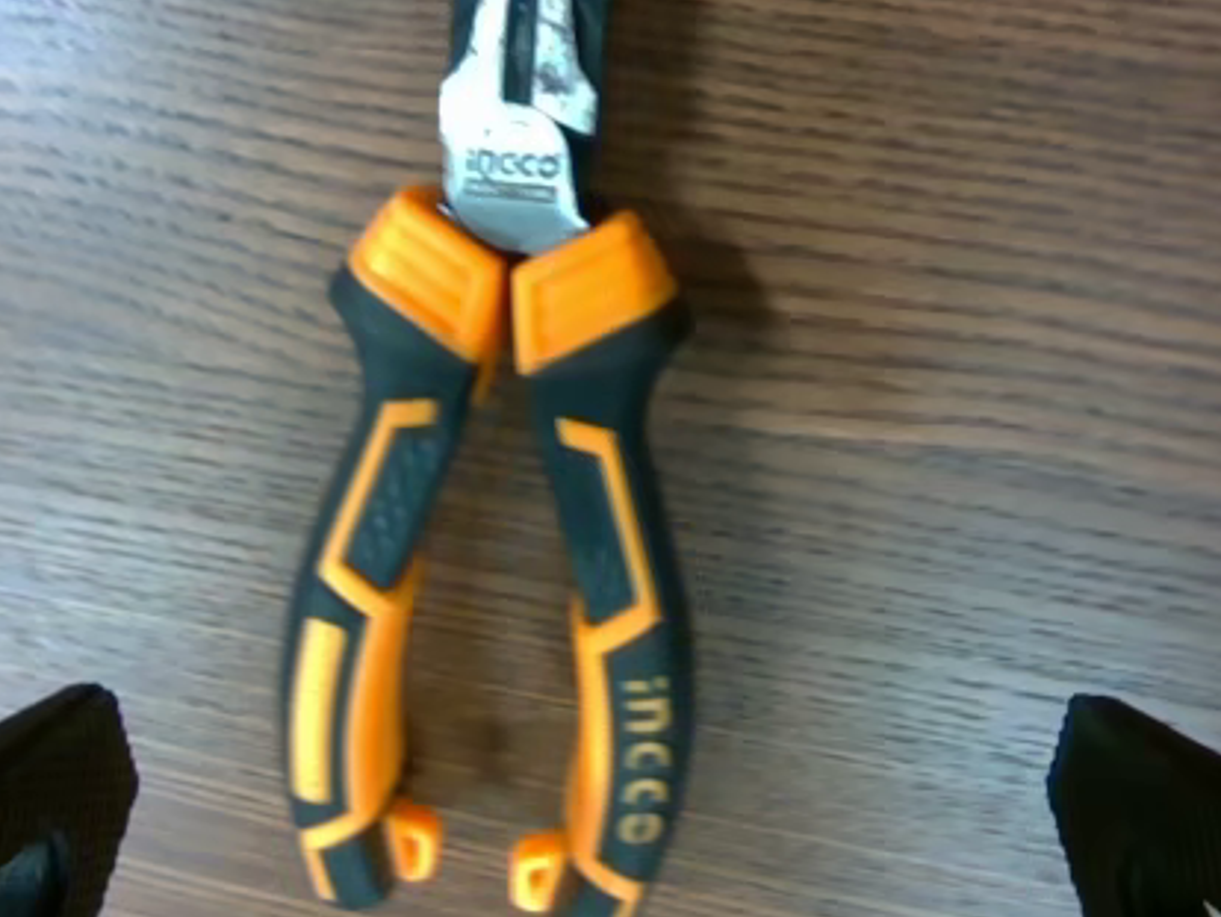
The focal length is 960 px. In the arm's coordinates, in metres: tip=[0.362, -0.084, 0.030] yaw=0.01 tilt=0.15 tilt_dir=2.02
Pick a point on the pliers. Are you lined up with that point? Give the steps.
Pliers: at (479, 243)
Where the gripper would land: (605, 618)
Gap right in the image ≈ -0.015 m
Gap up in the image ≈ 0.045 m
Image right, in the arm's axes = (cos(yaw), sin(yaw)) = (cos(0.01), sin(0.01)) = (1.000, 0.010)
Image up, in the arm's axes = (-sin(yaw), cos(yaw)) = (-0.010, 1.000)
Move = gap right × image right + gap up × image up = -0.015 × (1.000, 0.010) + 0.045 × (-0.010, 1.000) = (-0.015, 0.045) m
Goal = tip + move = (0.362, -0.084) + (-0.015, 0.045) = (0.347, -0.039) m
Distance to move = √((-0.015)² + 0.045²) = 0.047 m
Lined up (within 0.02 m)? 0.047 ≥ 0.02, so no
